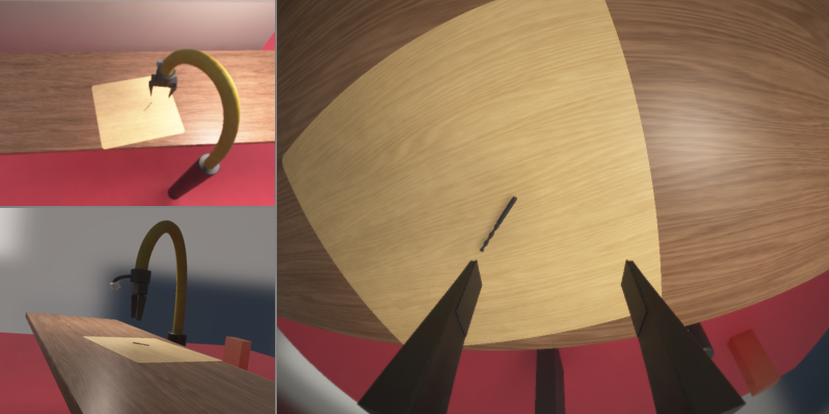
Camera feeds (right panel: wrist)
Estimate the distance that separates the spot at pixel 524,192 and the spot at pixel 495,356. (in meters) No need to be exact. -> It's about 1.71 meters.
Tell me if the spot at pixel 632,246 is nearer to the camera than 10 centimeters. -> No.
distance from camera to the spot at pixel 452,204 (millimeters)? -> The spot at pixel 452,204 sits about 198 millimeters away.
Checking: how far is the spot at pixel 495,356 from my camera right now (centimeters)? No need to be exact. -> The depth is 150 centimeters.
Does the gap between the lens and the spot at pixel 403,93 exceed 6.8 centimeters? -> Yes.
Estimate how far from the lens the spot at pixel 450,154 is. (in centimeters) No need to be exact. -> The camera is 18 centimeters from the spot at pixel 450,154.
